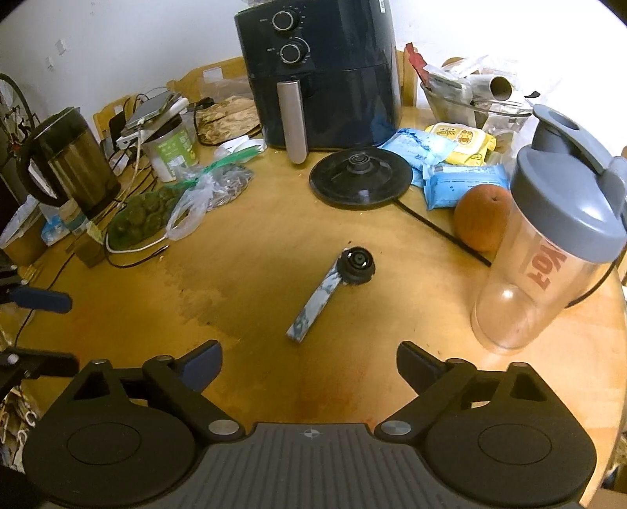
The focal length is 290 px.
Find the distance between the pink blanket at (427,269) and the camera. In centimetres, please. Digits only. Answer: Pink blanket not found.
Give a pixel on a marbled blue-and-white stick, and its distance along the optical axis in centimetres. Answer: (313,305), 29.0 cm
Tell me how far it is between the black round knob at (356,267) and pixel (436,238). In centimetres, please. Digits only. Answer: 11.6
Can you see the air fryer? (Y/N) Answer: Y.
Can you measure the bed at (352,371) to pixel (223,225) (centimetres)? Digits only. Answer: Bed not visible.
